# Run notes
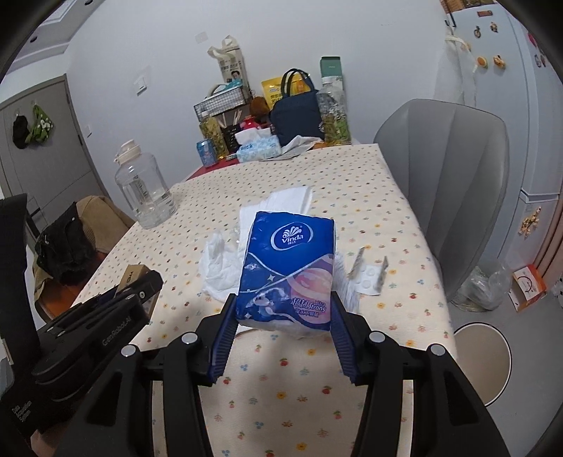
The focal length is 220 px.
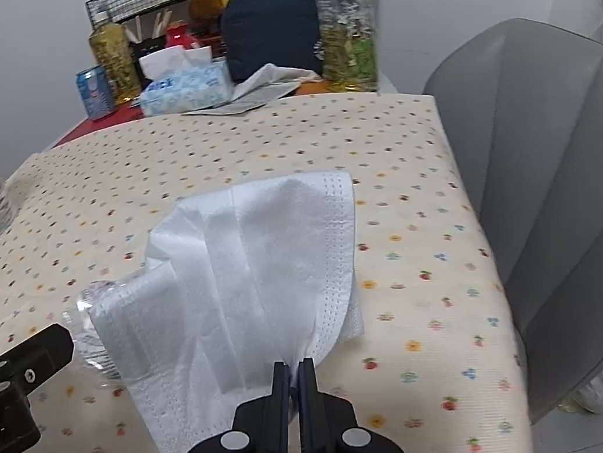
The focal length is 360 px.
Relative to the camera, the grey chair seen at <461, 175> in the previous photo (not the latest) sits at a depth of 40.2 centimetres.
